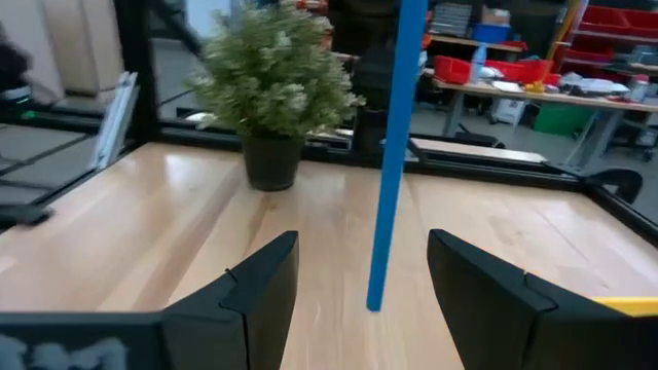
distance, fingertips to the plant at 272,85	0.270 meters
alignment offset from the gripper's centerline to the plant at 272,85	left: 0.071 meters, up: 0.033 meters
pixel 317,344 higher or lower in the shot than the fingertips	lower
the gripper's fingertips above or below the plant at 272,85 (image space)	below
